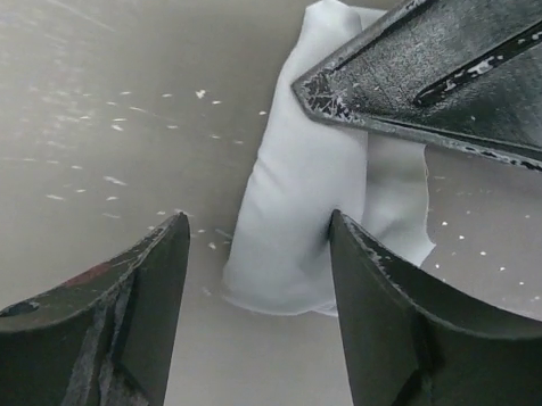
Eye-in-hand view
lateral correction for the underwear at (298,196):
Right
